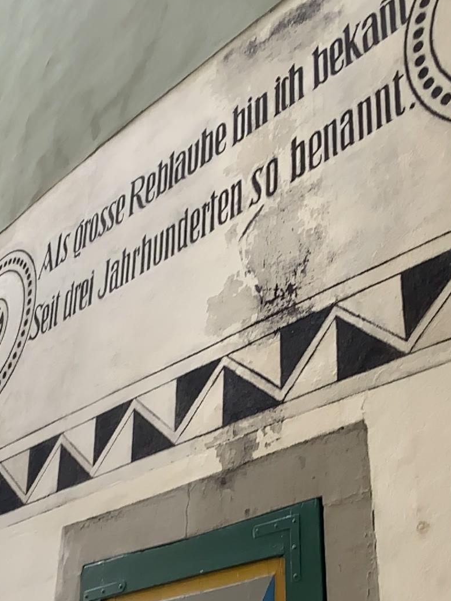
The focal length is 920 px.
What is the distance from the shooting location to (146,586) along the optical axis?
2.41 meters

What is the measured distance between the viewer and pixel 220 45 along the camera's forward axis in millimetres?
3089

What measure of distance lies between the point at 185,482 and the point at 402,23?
131cm

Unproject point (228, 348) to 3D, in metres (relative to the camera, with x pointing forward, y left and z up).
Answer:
(2.47, -0.01, -0.13)

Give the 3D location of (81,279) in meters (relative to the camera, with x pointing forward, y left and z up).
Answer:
(3.26, 0.50, 0.07)

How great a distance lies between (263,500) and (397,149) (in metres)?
0.90

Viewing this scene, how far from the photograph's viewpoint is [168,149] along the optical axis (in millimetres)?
3075

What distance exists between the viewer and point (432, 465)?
5.97 feet

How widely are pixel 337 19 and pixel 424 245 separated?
871mm

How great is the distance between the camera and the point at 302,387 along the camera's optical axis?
2.20m

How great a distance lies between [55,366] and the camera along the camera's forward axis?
3.21 m

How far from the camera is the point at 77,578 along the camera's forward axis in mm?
2689

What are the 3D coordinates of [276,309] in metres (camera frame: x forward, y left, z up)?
(2.38, -0.13, -0.02)

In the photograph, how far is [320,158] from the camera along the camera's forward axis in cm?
246

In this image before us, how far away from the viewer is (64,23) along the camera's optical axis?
14.8 ft

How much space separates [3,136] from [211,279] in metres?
2.33
